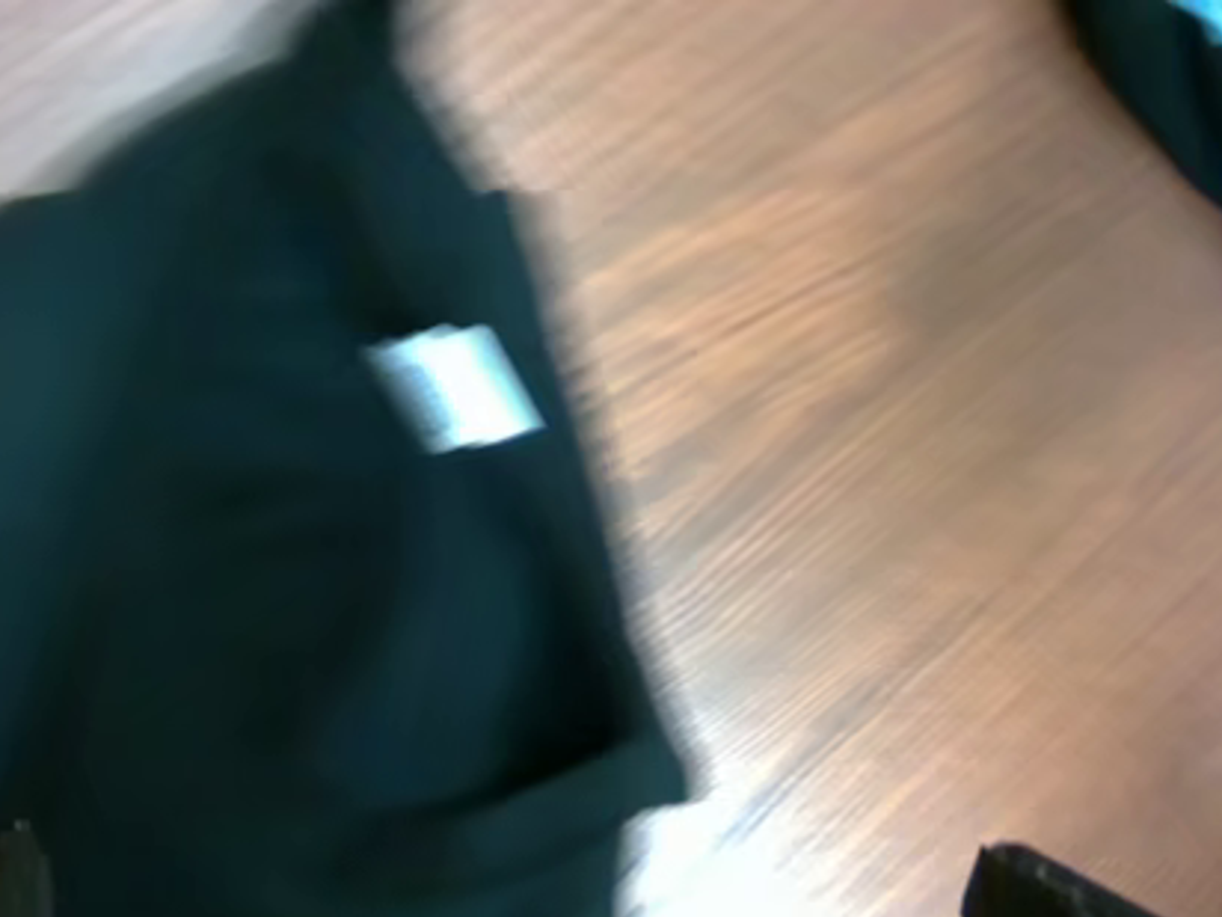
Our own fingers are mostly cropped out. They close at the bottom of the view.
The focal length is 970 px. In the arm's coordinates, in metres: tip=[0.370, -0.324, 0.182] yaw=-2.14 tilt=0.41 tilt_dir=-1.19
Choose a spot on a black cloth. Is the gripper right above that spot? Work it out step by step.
Black cloth: pixel (232, 627)
Spot straight below the gripper: (345, 576)
Error right in the picture ≈ -0.031 m
Error up in the picture ≈ -0.014 m
Picture right, in the arm's axes = (cos(yaw), sin(yaw)) = (cos(-2.14), sin(-2.14)) = (-0.539, -0.842)
Picture up, in the arm's axes = (-sin(yaw), cos(yaw)) = (0.842, -0.539)
Move = error right * picture right + error up * picture up = -0.031 * (-0.539, -0.842) + (-0.014) * (0.842, -0.539) = (0.005, 0.034) m
Goal = tip + move = (0.370, -0.324) + (0.005, 0.034) = (0.375, -0.290) m
Distance to move = sqrt(0.005^2 + 0.034^2) = 0.034 m
Lined up (within 0.02 m)? 0.034 >= 0.02, so no
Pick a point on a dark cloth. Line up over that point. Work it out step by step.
Dark cloth: pixel (1181, 84)
Spot straight below the gripper: (345, 576)
Error right in the picture ≈ 0.269 m
Error up in the picture ≈ 0.155 m
Picture right, in the arm's axes = (cos(yaw), sin(yaw)) = (cos(-2.14), sin(-2.14)) = (-0.539, -0.842)
Picture up, in the arm's axes = (-sin(yaw), cos(yaw)) = (0.842, -0.539)
Move = error right * picture right + error up * picture up = 0.269 * (-0.539, -0.842) + 0.155 * (0.842, -0.539) = (-0.014, -0.310) m
Goal = tip + move = (0.370, -0.324) + (-0.014, -0.310) = (0.356, -0.634) m
Distance to move = sqrt((-0.014)^2 + (-0.310)^2) = 0.310 m
Lined up before the move (within 0.02 m)? 0.310 >= 0.02, so no
